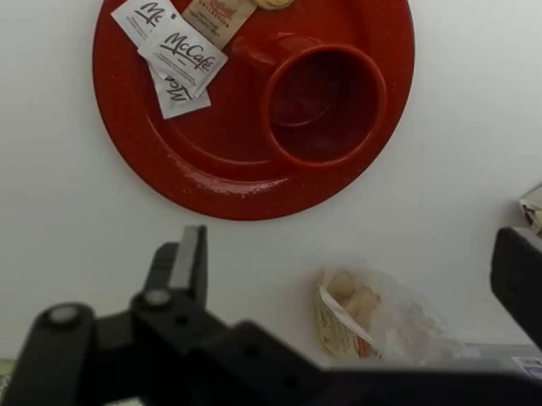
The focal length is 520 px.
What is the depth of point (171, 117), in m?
0.439
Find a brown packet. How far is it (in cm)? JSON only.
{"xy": [217, 8], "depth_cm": 40.6}
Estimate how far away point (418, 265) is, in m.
0.539
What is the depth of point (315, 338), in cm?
55.8
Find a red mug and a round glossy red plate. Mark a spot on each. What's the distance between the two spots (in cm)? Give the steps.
Red mug: pixel (322, 108), depth: about 45.2 cm
Round glossy red plate: pixel (128, 128), depth: about 42.4 cm
Gap across the image: about 16.3 cm
Depth gap = 45.2 - 42.4 = 2.8 cm
Straight-line distance = sqrt(gap across the image^2 + depth gap^2) = sqrt(16.3^2 + 2.8^2) = 16.5 cm
